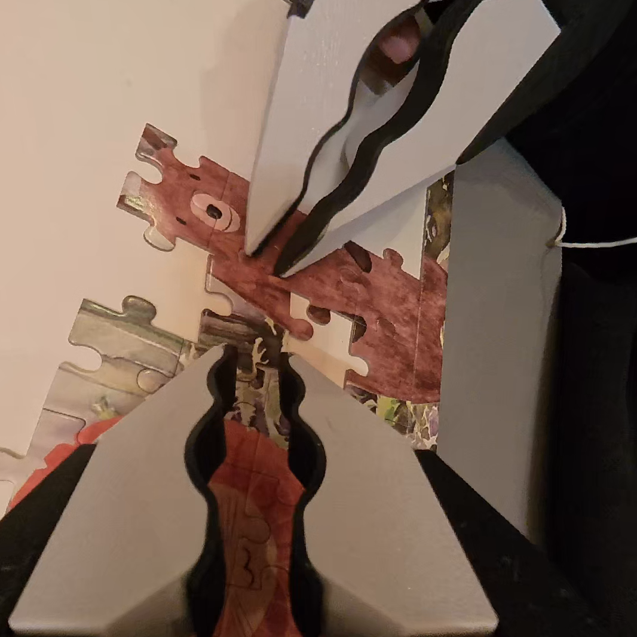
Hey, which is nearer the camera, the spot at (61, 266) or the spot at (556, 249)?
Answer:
The spot at (61, 266)
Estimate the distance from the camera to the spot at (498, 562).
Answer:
Roughly 7.1 centimeters
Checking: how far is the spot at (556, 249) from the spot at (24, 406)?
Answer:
Roughly 29.0 centimeters
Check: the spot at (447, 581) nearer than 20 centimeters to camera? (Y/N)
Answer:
Y
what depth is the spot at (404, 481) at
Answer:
Roughly 8.6 centimeters
